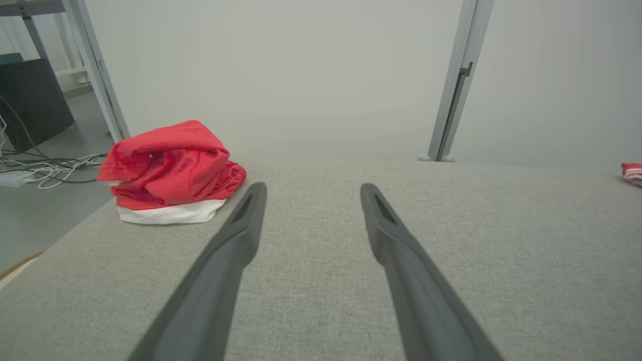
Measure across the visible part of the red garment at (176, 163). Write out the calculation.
Physical span ≈ 14.8 cm
Edges: (99, 174), (228, 156)
Apparent span = √((228 - 99)² + (174 - 156)²) = 130 px
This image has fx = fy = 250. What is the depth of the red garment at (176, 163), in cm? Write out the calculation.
Depth = focal length × physical span / apparent span = 250 × 14.8 / 130 = 28.5 cm
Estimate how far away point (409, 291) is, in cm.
6.2
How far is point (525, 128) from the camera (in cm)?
66.6
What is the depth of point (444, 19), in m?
0.55
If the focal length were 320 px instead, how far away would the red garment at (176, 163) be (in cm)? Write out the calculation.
Depth = focal length × physical span / apparent span = 320 × 14.8 / 130 = 36.4 cm
